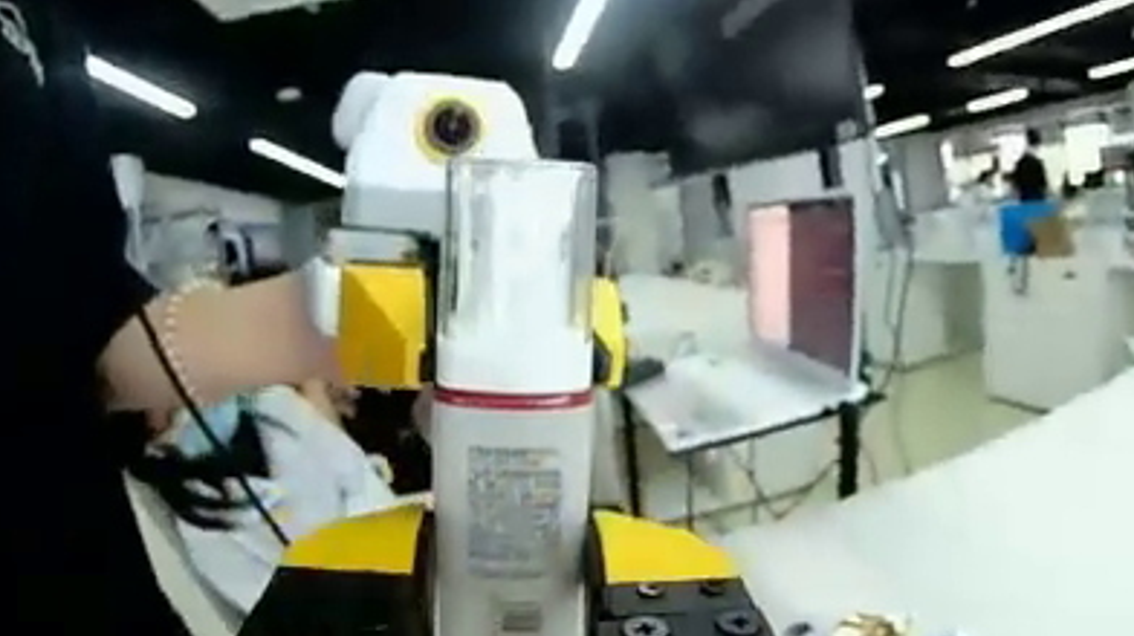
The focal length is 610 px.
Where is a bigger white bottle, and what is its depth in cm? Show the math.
Position in the image: (516, 357)
Endpoints: (434, 442), (591, 444)
Size in pixels = √((591 - 434)² + (444 - 442)²) = 157 px
Real size ≈ 2.8 cm
Distance = focal length × real size / size in pixels = 610 × 2.8 / 157 = 10.9 cm
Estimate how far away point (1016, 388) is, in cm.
214.9
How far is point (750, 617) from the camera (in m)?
0.07
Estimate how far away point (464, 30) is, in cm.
436.4
